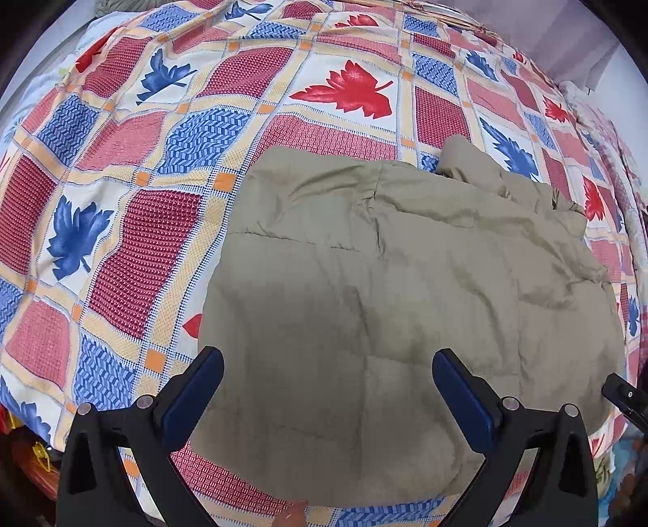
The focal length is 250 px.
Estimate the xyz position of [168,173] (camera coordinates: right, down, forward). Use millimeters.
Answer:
(-168, -110, 211)

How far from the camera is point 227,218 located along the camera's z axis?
0.211 meters

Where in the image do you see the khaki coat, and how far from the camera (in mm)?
(405, 292), 140 mm

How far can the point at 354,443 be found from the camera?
0.414ft

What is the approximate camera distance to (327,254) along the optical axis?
15.4 centimetres

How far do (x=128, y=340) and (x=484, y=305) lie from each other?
0.915ft

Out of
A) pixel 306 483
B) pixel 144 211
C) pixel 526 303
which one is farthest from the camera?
pixel 144 211

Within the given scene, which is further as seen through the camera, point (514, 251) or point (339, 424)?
point (514, 251)

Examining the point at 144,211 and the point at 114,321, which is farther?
the point at 144,211

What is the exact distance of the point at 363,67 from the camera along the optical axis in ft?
0.932

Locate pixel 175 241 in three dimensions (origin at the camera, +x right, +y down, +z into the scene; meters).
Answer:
(-0.138, -0.033, 0.199)

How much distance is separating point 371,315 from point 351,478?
10.6 cm

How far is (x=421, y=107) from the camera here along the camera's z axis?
0.296 m

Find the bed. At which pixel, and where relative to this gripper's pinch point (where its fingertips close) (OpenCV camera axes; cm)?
[121,227], offset (-21.7, -8.8, 6.6)

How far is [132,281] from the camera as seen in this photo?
18.5 centimetres

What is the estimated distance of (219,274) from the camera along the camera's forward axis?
0.152m

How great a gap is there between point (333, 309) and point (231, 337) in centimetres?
6.2

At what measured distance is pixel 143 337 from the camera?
16.7 cm
